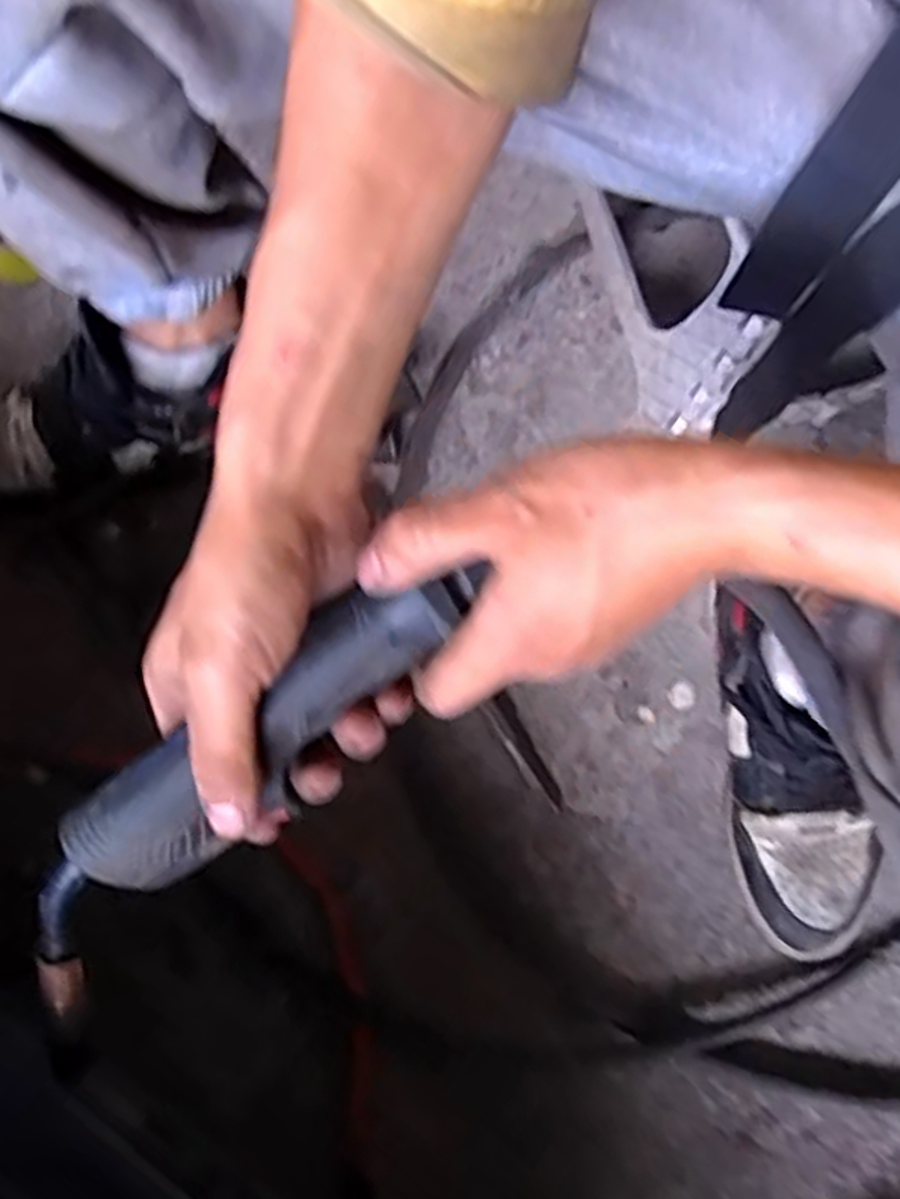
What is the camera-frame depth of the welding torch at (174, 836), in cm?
36.4
